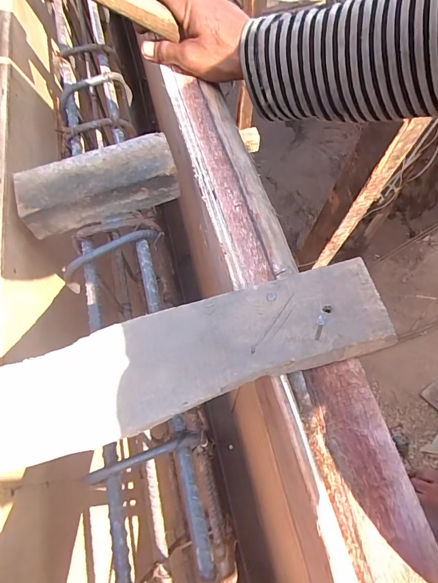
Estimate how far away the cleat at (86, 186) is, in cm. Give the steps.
Opposite edges: (16, 210), (174, 164)
Real span ≈ 16.1 cm
Apparent span = sqrt((174 - 16)^2 + (210 - 164)^2) = 165 px
Focal length ≈ 360 px
Distance = focal length * real span / apparent span = 360 * 16.1 / 165 = 35.1 cm
